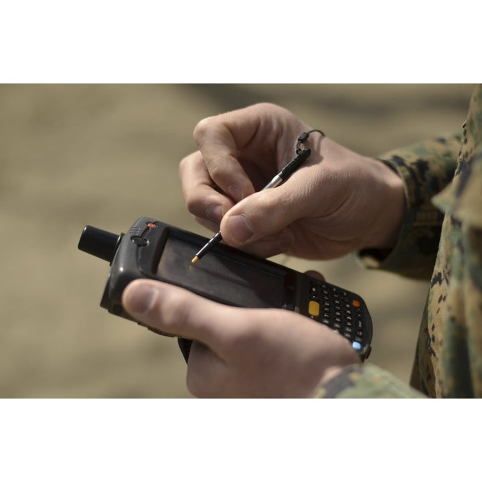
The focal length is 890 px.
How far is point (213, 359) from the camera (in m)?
0.457
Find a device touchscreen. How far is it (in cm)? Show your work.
Position in the image: (221, 276)
Edges: (161, 258), (282, 295)
Size in pixels = √((282 - 161)² + (295 - 258)²) = 127 px
Actual size ≈ 7.1 cm
Depth = focal length × actual size / size in pixels = 890 × 7.1 / 127 = 49.8 cm
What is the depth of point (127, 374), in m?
0.760
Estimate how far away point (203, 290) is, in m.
0.480
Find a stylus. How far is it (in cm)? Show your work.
Position in the image: (268, 185)
Edges: (191, 262), (310, 149)
Size in pixels = √((310 - 191)² + (262 - 149)²) = 164 px
Actual size ≈ 10.1 cm
Depth = focal length × actual size / size in pixels = 890 × 10.1 / 164 = 54.8 cm
